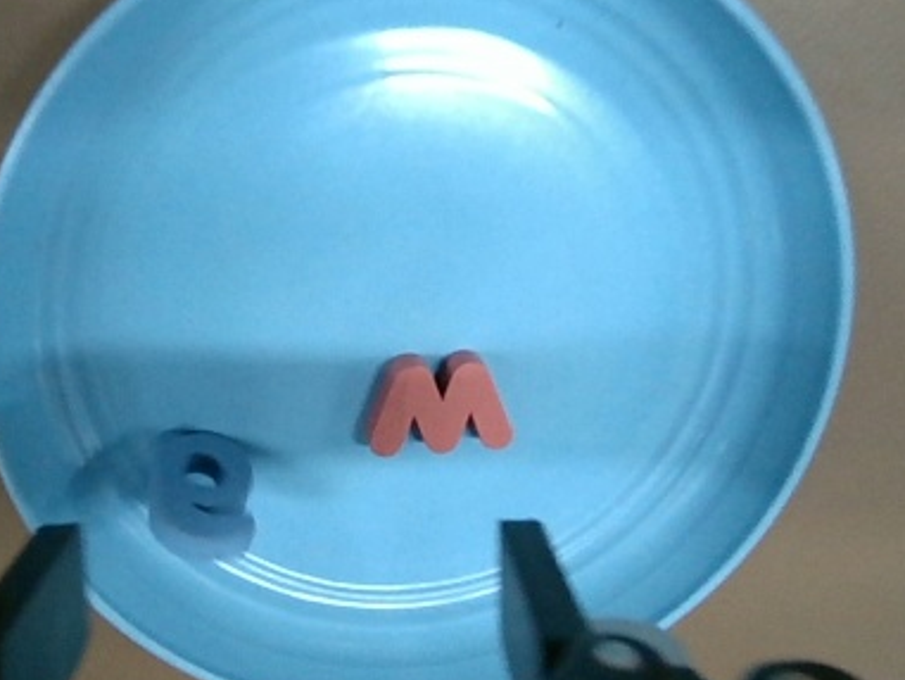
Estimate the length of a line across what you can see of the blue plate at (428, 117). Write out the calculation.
Physical span ≈ 19.5 cm
Edge pixels: (8, 482), (812, 102)
Span in the image = √((812 - 8)² + (482 - 102)²) = 889 px
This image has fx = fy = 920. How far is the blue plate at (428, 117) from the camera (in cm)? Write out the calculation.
Depth = focal length × physical span / span in the image = 920 × 19.5 / 889 = 20.2 cm
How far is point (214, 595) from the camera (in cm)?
22.5
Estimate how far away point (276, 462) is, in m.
0.228
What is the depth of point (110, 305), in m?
0.212
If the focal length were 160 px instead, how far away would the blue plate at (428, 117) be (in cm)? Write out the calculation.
Depth = focal length × physical span / span in the image = 160 × 19.5 / 889 = 3.5 cm
